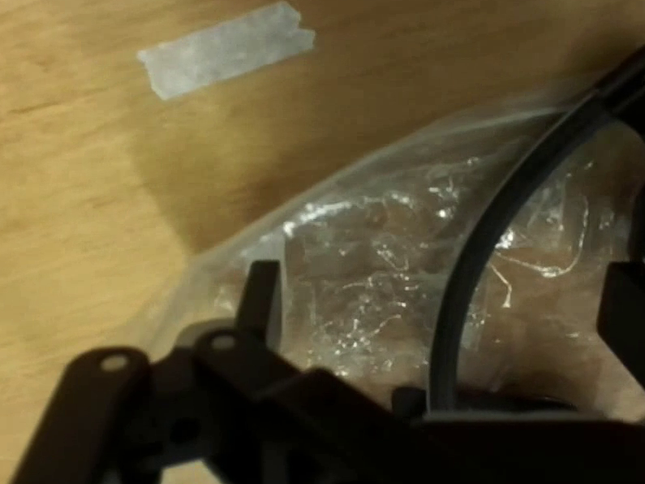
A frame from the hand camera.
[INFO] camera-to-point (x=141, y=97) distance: 15.4 centimeters
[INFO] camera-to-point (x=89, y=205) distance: 17.2 centimeters
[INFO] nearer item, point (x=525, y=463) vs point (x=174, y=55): Point (x=525, y=463)
